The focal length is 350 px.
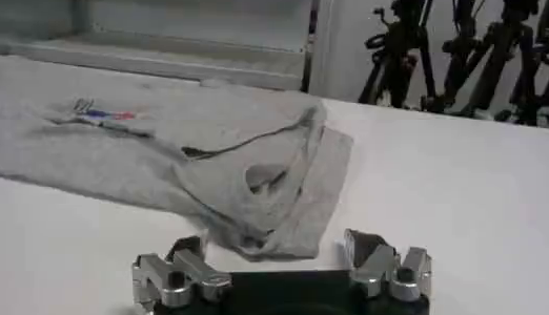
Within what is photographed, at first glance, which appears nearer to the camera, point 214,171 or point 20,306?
point 20,306

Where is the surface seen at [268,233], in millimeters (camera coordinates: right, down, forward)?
(-4, 50, 228)

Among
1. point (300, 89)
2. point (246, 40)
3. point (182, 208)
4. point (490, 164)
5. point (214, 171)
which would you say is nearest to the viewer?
point (182, 208)

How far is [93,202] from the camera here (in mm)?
255

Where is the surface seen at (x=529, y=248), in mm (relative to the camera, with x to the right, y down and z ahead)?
(187, 67, 252)

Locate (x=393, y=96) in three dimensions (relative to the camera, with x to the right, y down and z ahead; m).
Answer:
(0.314, -0.161, 0.924)

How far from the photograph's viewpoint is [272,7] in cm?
122.8

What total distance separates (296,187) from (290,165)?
3.7cm

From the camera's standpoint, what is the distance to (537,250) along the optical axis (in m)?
0.250

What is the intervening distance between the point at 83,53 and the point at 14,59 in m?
0.452

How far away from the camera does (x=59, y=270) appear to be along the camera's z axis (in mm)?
194

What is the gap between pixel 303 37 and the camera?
124.1 cm

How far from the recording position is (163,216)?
24.7cm

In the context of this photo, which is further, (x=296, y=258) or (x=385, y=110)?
(x=385, y=110)

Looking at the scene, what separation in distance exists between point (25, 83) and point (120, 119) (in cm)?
22.6

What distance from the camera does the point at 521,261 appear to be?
236 millimetres

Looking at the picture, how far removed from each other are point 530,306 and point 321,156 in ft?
0.644

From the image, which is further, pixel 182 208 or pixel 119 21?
pixel 119 21

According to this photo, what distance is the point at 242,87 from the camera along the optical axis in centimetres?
56.1

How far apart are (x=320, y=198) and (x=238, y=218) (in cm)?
7.3

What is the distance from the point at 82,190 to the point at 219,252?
12.7 cm

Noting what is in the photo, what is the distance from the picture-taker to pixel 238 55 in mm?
1171

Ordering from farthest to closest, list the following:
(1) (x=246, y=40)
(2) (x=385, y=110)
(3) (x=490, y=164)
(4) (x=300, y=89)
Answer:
(1) (x=246, y=40) > (4) (x=300, y=89) > (2) (x=385, y=110) > (3) (x=490, y=164)
